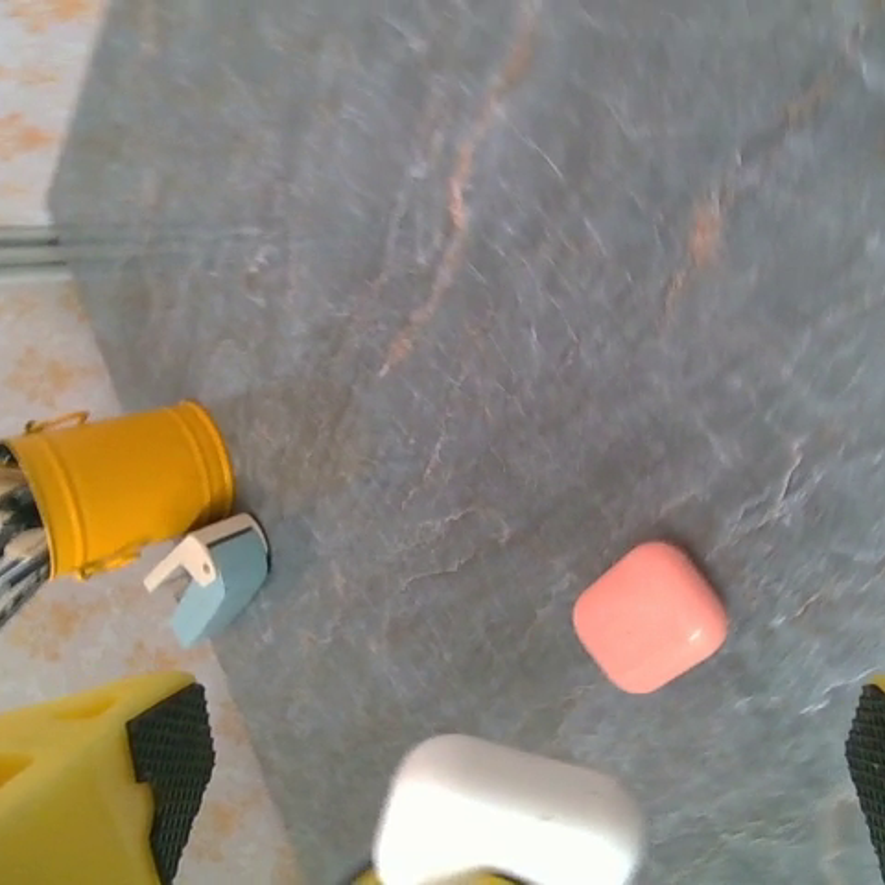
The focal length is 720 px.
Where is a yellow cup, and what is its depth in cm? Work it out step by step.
Position in the image: (124, 483)
Edge pixels: (108, 421), (150, 543)
Span in pixels = √((150 − 108)² + (543 − 421)²) = 129 px
True span ≈ 8.3 cm
Distance = focal length × true span / span in pixels = 720 × 8.3 / 129 = 46.3 cm
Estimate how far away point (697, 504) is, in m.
0.252
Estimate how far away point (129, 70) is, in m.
0.462
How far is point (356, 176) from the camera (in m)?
0.335
